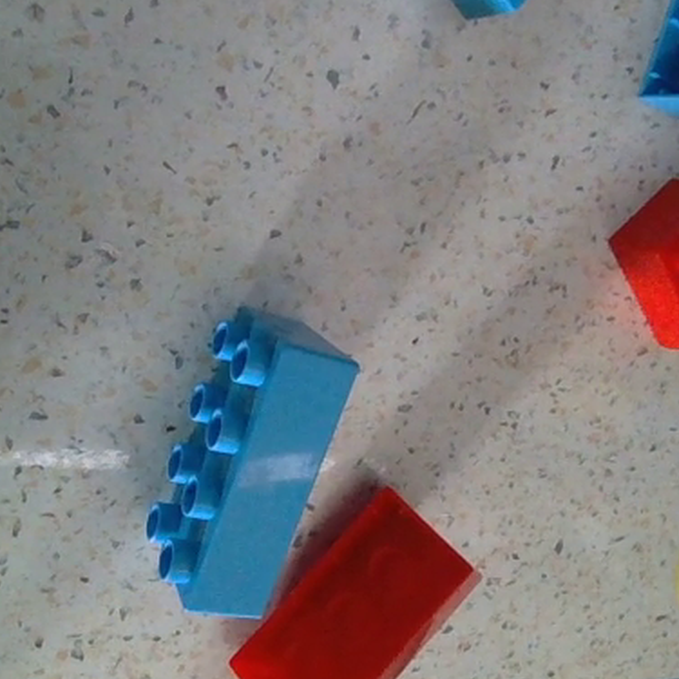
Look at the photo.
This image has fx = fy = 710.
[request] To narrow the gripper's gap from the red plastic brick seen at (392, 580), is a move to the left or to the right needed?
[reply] right
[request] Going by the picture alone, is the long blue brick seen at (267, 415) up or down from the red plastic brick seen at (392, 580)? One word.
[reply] up
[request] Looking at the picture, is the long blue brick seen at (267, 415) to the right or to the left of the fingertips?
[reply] left
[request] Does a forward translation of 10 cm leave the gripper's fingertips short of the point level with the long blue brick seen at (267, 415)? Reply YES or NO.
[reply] NO
